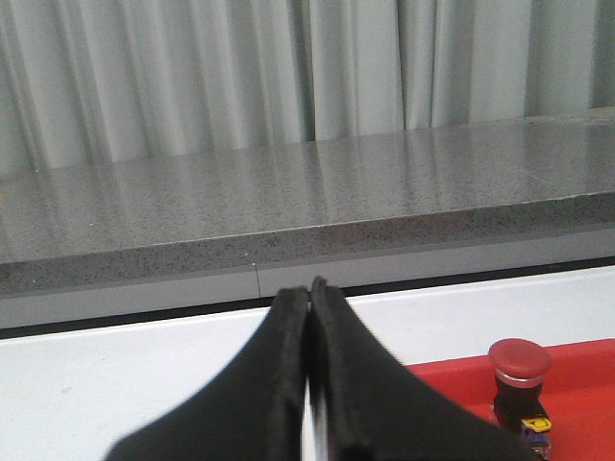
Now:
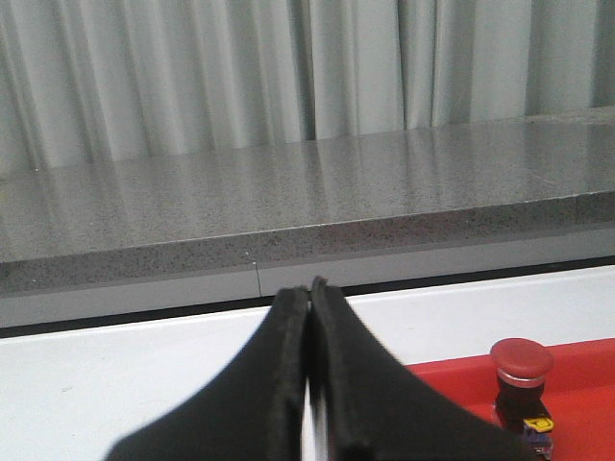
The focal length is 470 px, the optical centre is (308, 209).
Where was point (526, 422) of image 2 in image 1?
[523, 422]
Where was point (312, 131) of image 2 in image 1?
[312, 132]
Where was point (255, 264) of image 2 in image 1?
[254, 265]
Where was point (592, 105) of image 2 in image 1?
[592, 105]
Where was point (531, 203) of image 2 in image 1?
[530, 204]
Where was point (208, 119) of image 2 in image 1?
[207, 120]
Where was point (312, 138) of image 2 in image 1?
[312, 139]
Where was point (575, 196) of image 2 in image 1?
[573, 197]
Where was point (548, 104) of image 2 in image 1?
[547, 105]
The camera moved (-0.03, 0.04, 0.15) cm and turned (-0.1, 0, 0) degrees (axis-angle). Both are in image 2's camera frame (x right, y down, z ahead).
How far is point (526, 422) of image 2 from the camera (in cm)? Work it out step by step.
Match in image 1: (523, 422)
Lens distortion: small
Corrected for the turn = (523, 422) rotated by (0.1, 0, 0) degrees = (523, 421)
Disparity in x = 523 - 526 = -3 px, too small to triangulate
Depth ~ 31.6 cm
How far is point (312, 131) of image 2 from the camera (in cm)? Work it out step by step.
Match in image 1: (312, 132)
Lens distortion: small
Corrected for the turn = (312, 132) rotated by (0.1, 0, 0) degrees = (312, 131)
Disparity in x = 312 - 312 = 0 px, too small to triangulate
Depth ~ 107.7 cm
